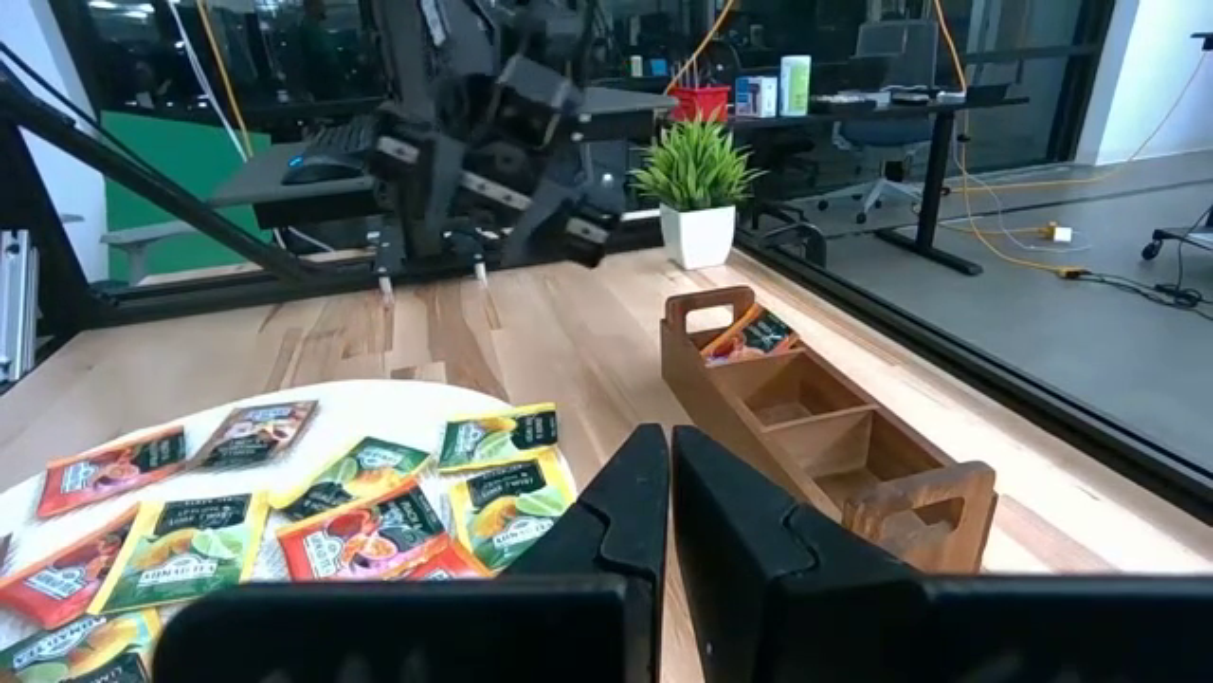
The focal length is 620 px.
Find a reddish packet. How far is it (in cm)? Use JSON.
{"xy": [116, 467], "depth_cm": 39.0}
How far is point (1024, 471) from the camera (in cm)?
35.0
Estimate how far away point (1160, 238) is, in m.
3.184
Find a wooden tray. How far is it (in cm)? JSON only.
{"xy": [778, 406], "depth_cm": 41.0}
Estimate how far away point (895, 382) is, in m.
0.449
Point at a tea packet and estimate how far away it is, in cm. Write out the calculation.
Pixel: (486, 439)
Endpoints: (440, 448), (556, 428)
Size in the image = sqrt((556 - 440)**2 + (448 - 428)**2) = 118 px
Physical size ~ 7.6 cm
Depth = focal length * physical size / size in the image = 620 * 7.6 / 118 = 39.9 cm
